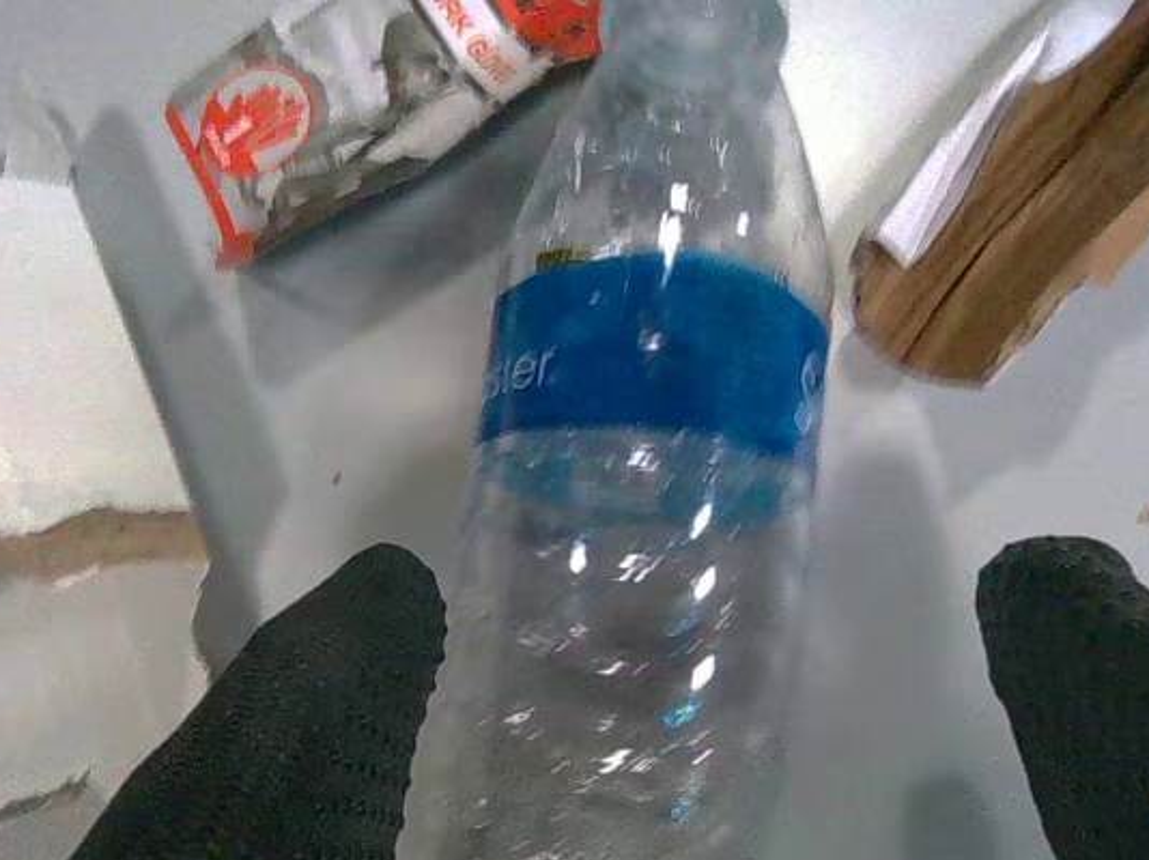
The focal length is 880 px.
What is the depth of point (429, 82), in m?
0.171
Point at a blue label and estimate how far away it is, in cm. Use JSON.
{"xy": [698, 345], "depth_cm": 11.8}
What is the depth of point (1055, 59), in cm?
14.4
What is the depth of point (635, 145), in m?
0.131
